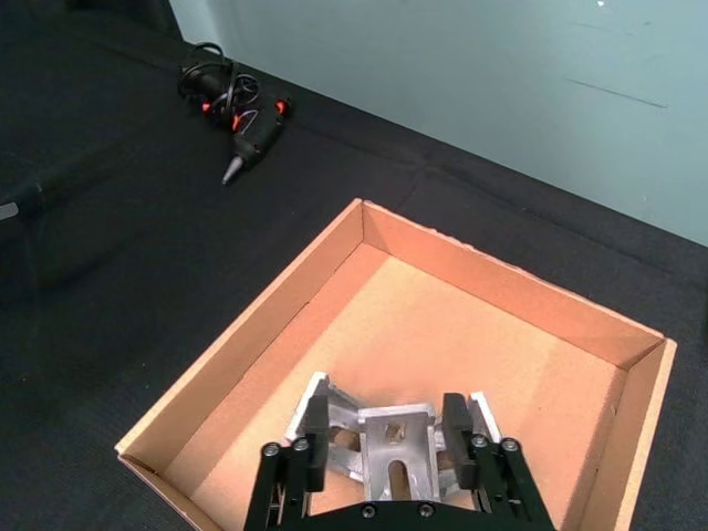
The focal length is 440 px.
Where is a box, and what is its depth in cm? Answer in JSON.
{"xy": [392, 306], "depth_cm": 28.7}
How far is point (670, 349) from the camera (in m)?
0.22
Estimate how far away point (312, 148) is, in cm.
39.4
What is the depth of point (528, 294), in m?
0.26
